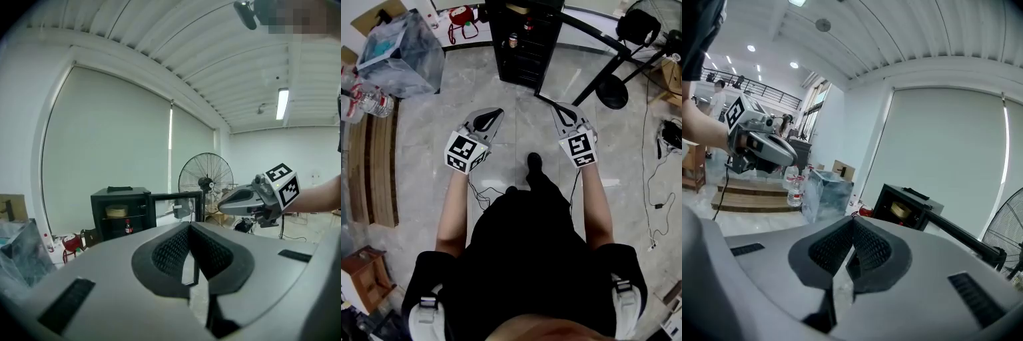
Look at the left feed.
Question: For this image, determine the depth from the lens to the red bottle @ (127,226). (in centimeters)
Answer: 71.6 cm

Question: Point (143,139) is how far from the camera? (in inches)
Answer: 61.4 in

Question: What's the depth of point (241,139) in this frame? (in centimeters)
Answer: 316.2 cm

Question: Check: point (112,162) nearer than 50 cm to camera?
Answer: no

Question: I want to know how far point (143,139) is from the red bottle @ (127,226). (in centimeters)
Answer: 125.0 cm

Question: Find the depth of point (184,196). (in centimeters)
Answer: 69.7 cm

